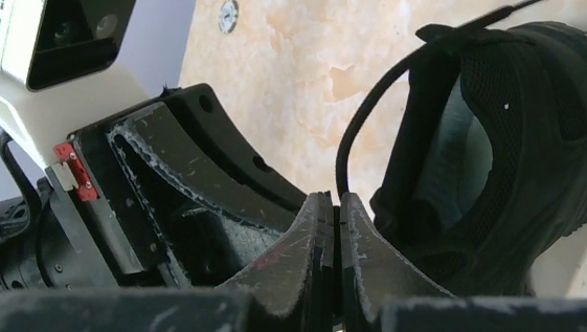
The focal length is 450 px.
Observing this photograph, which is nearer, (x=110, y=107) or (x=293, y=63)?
(x=110, y=107)

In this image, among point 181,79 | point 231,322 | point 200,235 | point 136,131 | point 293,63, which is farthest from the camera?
point 181,79

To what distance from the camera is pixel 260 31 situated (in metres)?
0.476

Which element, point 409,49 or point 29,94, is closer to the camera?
point 29,94

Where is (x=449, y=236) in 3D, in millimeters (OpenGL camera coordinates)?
(63, -28, -178)

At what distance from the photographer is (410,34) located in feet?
1.029

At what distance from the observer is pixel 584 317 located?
3.1 centimetres

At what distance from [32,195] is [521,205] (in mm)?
192

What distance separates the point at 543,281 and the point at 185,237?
0.192 m

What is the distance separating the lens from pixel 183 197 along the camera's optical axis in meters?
0.169

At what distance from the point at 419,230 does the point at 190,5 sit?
0.565 m

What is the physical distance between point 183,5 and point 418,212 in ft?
1.832

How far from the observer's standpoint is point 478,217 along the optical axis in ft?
0.568

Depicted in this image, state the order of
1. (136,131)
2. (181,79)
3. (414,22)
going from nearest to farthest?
(136,131) < (414,22) < (181,79)

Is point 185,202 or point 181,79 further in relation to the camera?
point 181,79

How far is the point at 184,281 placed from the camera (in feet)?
0.548

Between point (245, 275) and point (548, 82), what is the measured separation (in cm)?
14.4

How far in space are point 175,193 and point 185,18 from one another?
0.551 meters

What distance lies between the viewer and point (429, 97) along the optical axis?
0.178 meters

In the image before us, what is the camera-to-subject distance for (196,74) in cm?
59.8

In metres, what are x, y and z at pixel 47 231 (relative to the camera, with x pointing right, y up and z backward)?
(-0.094, -0.025, -0.187)

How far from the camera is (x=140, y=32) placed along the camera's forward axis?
25.30 inches

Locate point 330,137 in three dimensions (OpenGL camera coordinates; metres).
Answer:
(0.032, 0.024, -0.383)
